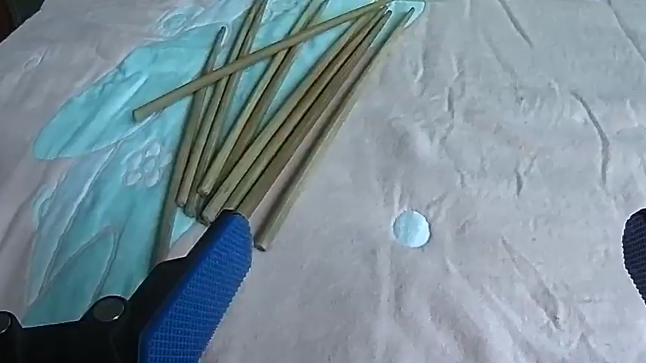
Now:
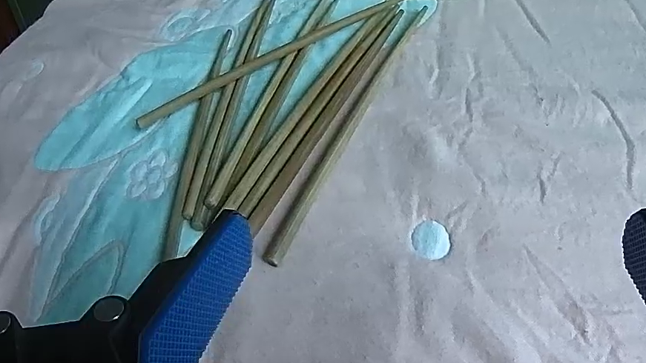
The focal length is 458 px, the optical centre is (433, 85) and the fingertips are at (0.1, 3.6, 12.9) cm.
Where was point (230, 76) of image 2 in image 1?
[223, 71]
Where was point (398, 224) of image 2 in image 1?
[381, 212]
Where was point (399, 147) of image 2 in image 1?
[384, 141]
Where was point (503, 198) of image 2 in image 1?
[481, 190]
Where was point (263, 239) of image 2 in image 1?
[254, 224]
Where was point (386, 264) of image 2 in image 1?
[368, 250]
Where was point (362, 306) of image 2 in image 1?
[345, 289]
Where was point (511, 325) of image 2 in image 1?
[485, 309]
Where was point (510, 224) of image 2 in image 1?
[487, 215]
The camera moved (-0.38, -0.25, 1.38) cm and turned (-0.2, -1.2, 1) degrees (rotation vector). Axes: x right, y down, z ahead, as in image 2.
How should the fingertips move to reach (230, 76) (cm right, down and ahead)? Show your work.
Same point in image 1: (223, 71)
Lens distortion: too large to triangulate
Estimated depth ≈ 29.7 cm
Right of the camera ≈ -14.2 cm
Down from the camera ≈ -0.6 cm
From the fingertips = (right, down, depth) - fingertips = (-14.2, -0.6, 29.7) - (0.1, 3.6, 12.9) = (-14.3, -4.2, 16.8) cm
Is that point where the fingertips would close? no
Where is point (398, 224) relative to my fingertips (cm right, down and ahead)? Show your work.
Same point in image 1: (381, 212)
Lens distortion: small
Corrected for the turn = (381, 212) rotated by (0.2, 1.2, -1) degrees = (393, 211)
Shift in y = 211 - 224 = -13 px
Pixels from centre = 211 - 85 = 126 px
Depth = (focal length · move down - pixels from centre · move ahead) / shift = (458 · (-0.25) - 126 · 1.38) / (-13) = (-114.5 - 173.88) / (-13) = -288.38 / (-13) = 22.2 cm
Right of the camera ≈ -1.7 cm
Down from the camera ≈ 7.0 cm
From the fingertips = (right, down, depth) - fingertips = (-1.7, 7.0, 22.2) - (0.1, 3.6, 12.9) = (-1.8, 3.4, 9.3) cm
Is that point where the fingertips would close? no
